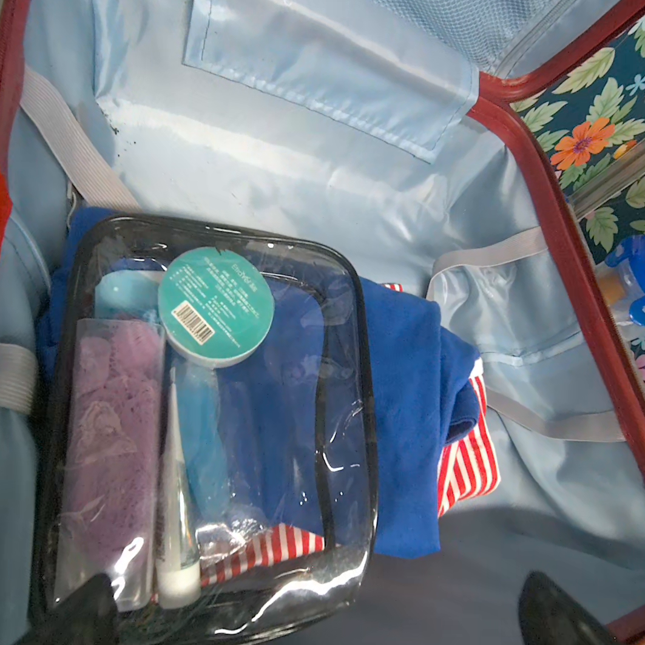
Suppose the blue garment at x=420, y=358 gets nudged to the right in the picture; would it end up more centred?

No

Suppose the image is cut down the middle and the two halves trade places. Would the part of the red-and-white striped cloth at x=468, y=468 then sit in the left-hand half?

Yes

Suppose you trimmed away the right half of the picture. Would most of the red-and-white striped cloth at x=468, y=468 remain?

No

